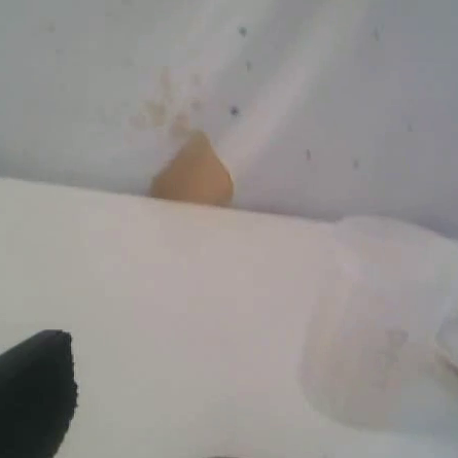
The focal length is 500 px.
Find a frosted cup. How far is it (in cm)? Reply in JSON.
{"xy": [394, 278], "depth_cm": 33.9}
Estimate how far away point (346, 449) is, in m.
0.361
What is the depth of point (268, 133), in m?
0.676
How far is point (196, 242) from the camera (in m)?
0.599
